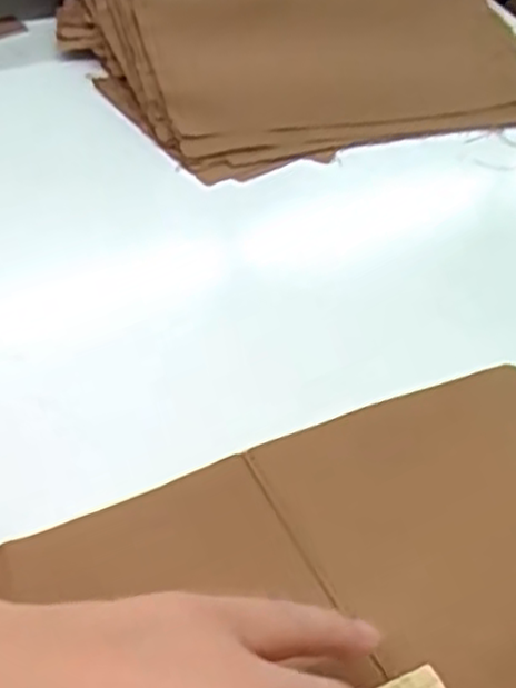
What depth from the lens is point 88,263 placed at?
472 millimetres

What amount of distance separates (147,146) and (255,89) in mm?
65

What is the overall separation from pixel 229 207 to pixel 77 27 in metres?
0.154

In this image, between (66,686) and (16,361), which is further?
(16,361)

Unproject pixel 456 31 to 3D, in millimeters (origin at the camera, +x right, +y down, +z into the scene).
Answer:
(113, -177, 498)

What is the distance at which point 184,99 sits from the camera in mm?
449

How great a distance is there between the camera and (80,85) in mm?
472

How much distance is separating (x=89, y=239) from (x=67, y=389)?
0.336 feet

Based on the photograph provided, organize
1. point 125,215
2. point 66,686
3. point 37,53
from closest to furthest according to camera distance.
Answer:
point 66,686 < point 125,215 < point 37,53

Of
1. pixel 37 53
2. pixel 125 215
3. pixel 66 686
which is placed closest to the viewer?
pixel 66 686

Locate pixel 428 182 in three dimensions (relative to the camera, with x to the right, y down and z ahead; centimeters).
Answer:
(9.6, -9.0, 48.2)

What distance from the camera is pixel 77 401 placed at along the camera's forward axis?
0.517 metres

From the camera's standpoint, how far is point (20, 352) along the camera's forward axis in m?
0.497

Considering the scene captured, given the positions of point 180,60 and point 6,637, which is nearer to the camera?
point 6,637

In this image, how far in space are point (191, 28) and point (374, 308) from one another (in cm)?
19.3

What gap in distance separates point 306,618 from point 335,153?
295mm

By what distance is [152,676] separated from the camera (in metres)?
0.178

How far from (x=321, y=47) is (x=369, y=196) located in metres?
0.087

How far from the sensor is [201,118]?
0.444 meters

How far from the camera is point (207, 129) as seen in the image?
1.447 ft

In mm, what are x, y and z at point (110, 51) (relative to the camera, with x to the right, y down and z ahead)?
(-86, -169, 493)

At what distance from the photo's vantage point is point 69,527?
280 millimetres

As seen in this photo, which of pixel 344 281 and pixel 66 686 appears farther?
pixel 344 281
